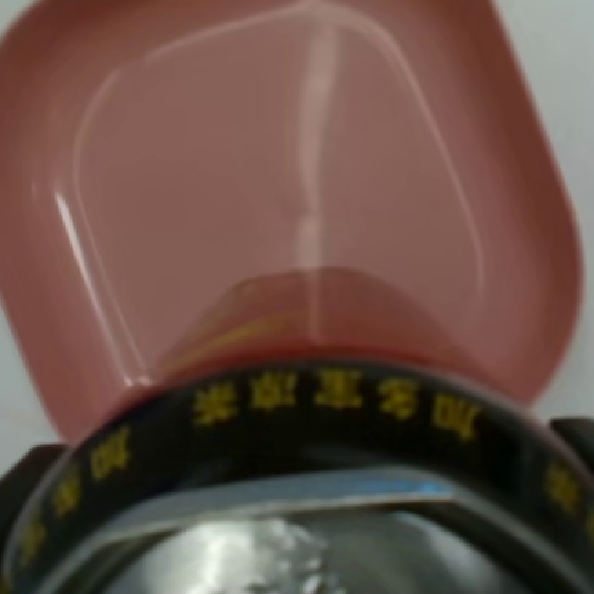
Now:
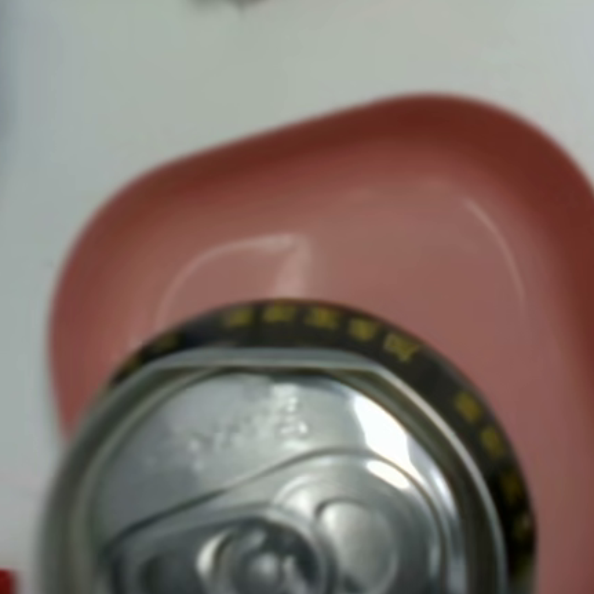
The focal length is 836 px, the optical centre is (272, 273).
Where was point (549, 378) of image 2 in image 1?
[478, 237]
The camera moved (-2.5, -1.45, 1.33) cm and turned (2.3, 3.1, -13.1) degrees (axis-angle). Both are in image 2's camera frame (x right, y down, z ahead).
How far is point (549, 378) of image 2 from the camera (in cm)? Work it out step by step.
In image 1: (478, 237)
Lens distortion: small
With the camera's turn undone = (478, 237) rotated by (-2.3, -3.1, 13.1) degrees = (430, 312)
Parallax in x = 430 − 549 = -119 px
Pixels from centre = 430 − 272 = 158 px
Depth = (focal length × move right − pixels from centre × move ahead) ÷ parallax = (836 × (-2.5) − 158 × 1.33) ÷ (-119) = (-2090 − 210.14) ÷ (-119) = -2300.14 ÷ (-119) = 19.3 cm
